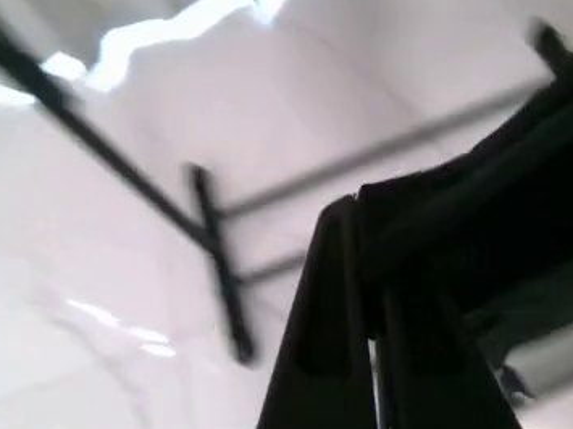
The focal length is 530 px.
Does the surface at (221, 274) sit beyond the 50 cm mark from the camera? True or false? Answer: true
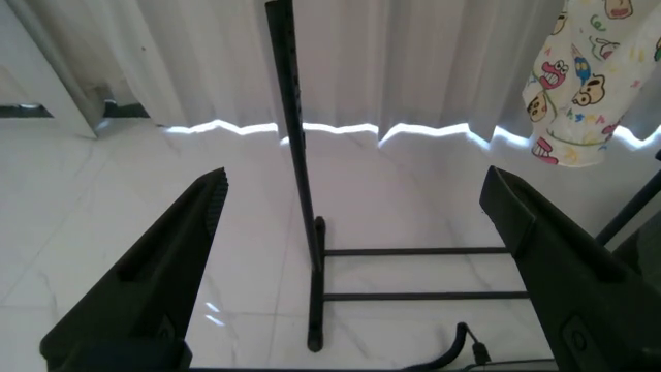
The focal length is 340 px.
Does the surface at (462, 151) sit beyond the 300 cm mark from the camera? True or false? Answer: false
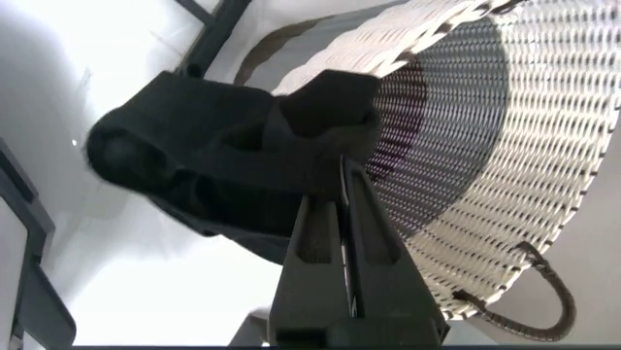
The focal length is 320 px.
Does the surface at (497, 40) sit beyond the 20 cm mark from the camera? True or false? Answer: true
